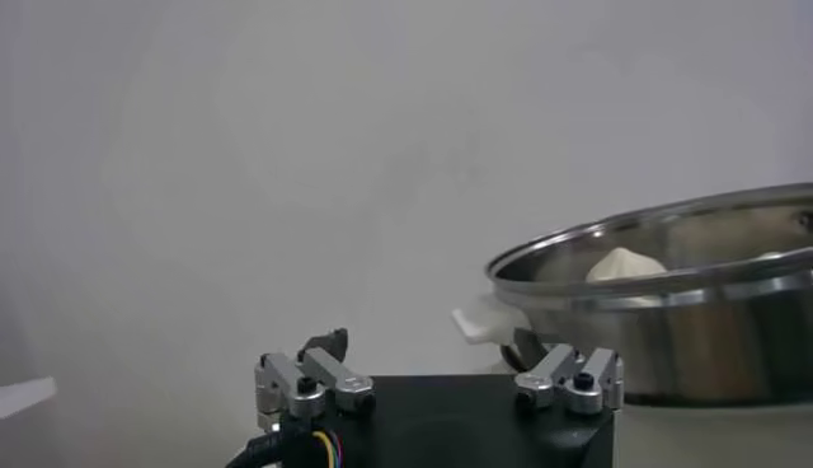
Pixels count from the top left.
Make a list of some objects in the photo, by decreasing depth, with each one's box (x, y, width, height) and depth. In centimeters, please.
1. white plastic object: [586, 248, 81, 34]; 39.4 cm
2. white plastic object: [451, 294, 80, 52]; 30.6 cm
3. stainless steel pot: [487, 184, 326, 222]; 20.3 cm

